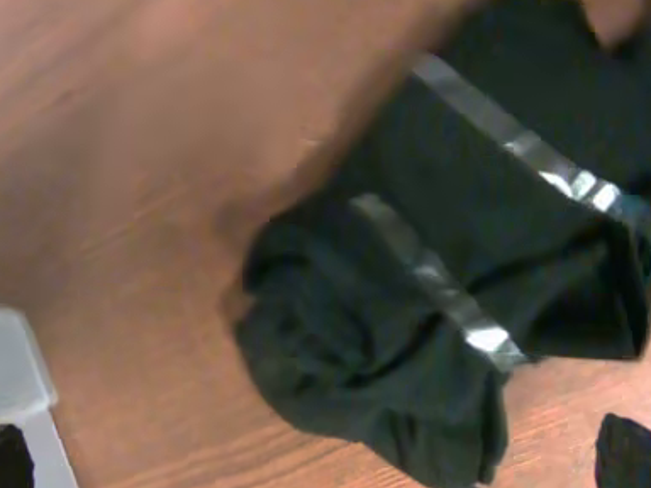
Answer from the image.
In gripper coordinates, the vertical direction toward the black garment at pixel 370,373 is down.
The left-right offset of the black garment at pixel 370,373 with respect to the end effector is 3.4 centimetres right.
